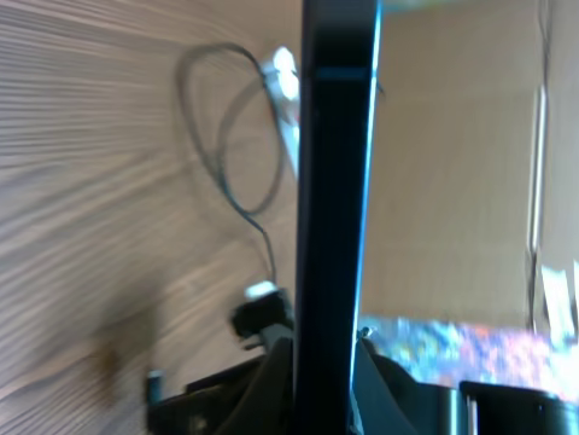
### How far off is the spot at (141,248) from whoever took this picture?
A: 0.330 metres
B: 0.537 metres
A

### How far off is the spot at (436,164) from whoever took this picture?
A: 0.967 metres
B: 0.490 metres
A

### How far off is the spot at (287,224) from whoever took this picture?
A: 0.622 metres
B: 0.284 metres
A

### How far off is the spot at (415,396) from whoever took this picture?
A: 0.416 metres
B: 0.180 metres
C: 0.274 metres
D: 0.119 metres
B

